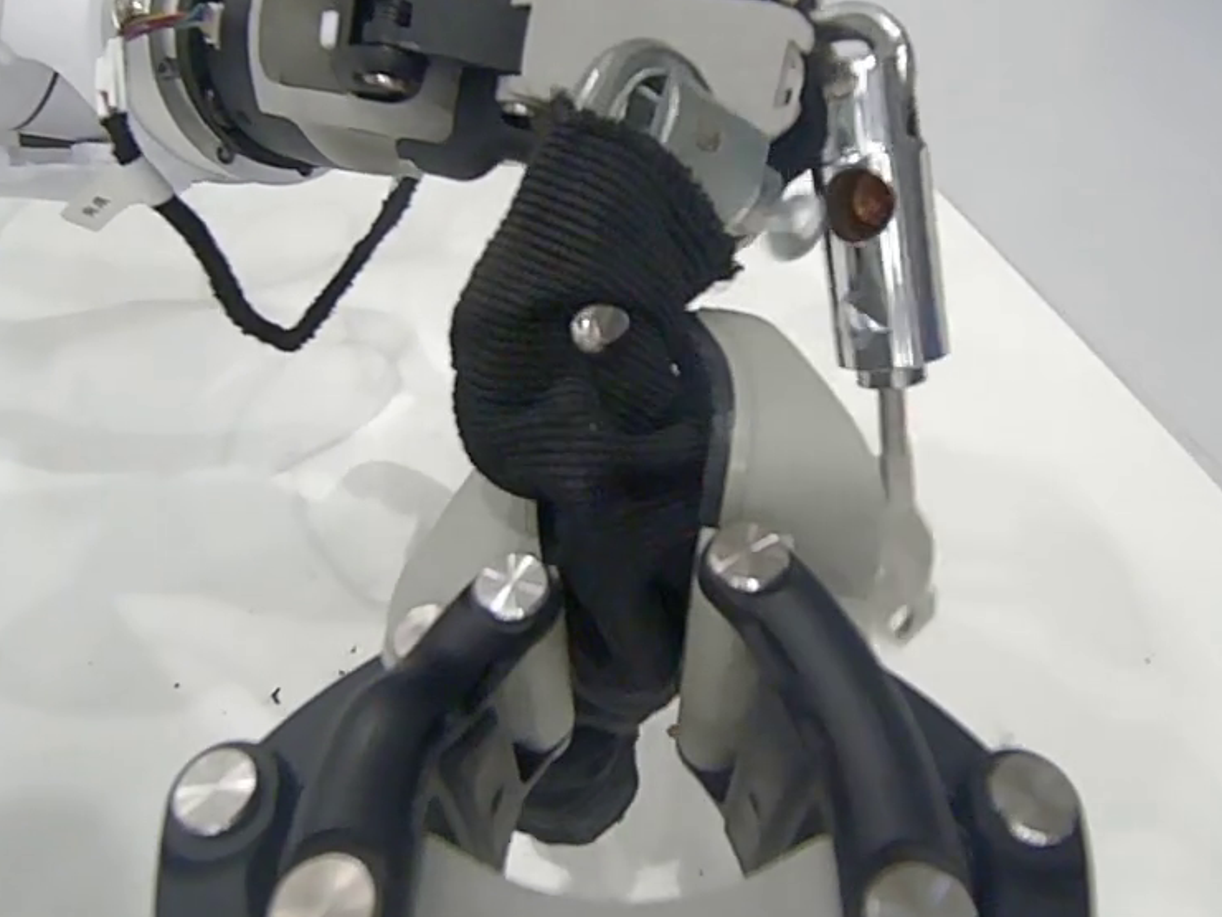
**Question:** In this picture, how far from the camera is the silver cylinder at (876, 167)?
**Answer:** 4.8 inches

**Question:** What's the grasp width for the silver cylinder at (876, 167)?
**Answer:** 0.7 inches

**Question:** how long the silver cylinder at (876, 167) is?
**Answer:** 2.4 inches

